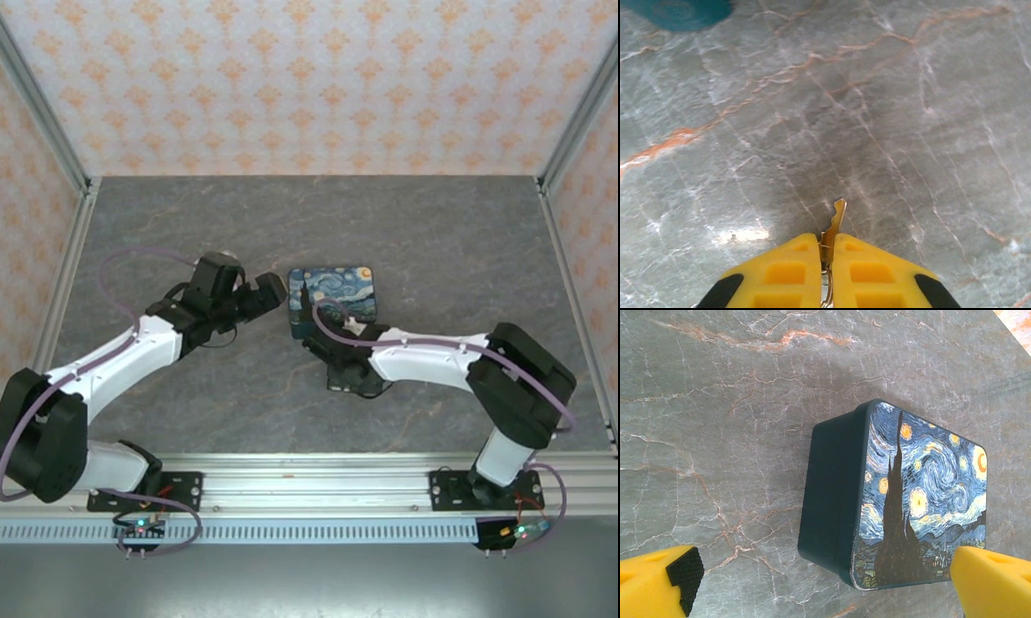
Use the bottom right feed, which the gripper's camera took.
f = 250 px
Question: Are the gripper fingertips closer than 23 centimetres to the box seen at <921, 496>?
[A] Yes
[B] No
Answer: A

